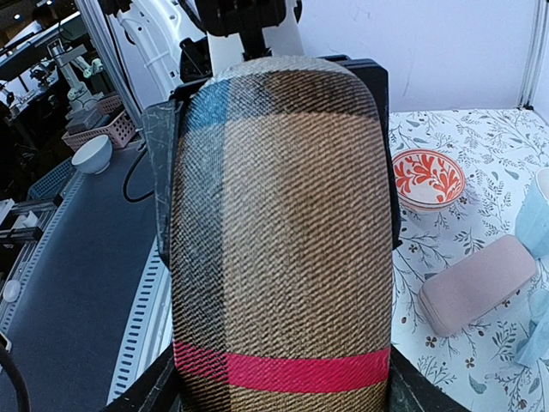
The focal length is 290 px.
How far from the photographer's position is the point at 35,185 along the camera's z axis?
1.100m

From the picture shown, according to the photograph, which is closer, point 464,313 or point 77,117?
point 464,313

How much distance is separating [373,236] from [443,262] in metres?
0.334

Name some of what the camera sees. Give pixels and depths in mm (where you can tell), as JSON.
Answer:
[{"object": "red-patterned bowl", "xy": [429, 178], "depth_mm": 403}, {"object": "pale blue cup", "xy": [539, 210]}, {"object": "pink oblong case", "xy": [476, 283], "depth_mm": 271}]

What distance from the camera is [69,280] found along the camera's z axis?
439 mm

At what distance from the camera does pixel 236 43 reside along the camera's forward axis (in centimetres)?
18.0

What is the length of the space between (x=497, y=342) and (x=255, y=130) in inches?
14.06

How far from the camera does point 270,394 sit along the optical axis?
6.0 centimetres

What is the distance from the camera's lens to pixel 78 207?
0.590m

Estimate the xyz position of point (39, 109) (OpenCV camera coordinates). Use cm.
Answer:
(-256.8, -102.8, 233.5)

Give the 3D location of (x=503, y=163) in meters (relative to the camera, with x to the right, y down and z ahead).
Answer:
(0.412, -0.074, 0.415)

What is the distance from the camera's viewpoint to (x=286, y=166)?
68 mm

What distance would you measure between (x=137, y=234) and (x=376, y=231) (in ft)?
1.621

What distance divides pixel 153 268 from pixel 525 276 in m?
0.515

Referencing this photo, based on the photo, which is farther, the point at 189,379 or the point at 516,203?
the point at 516,203

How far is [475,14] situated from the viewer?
43.7 cm

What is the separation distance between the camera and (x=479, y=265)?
283 millimetres

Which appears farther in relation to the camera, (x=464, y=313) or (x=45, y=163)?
(x=45, y=163)
